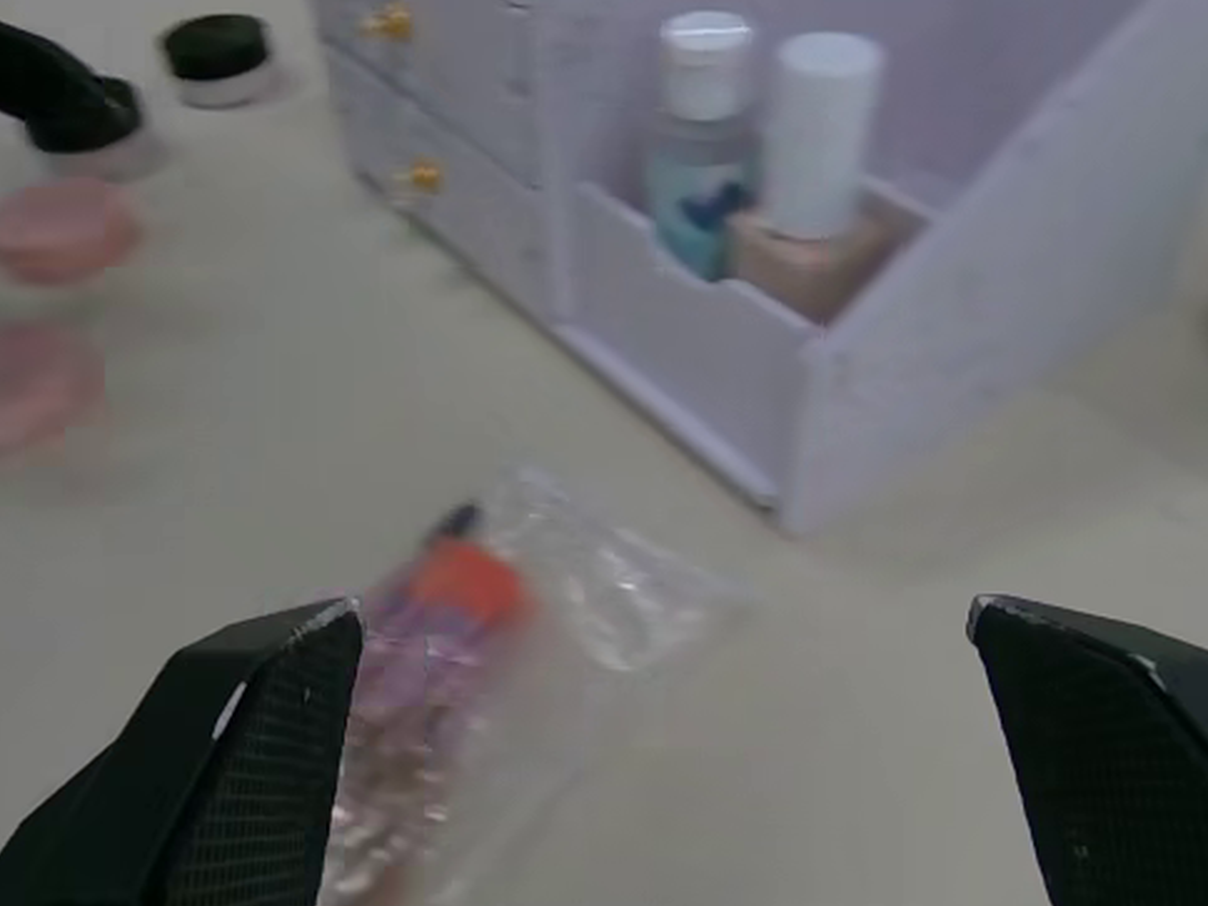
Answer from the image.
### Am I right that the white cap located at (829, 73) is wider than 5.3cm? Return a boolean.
False

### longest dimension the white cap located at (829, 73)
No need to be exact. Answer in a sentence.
The estimated length of the white cap located at (829, 73) is 5cm.

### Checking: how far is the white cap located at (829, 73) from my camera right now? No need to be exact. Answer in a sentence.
The white cap located at (829, 73) lies at roughly 23cm from the camera.

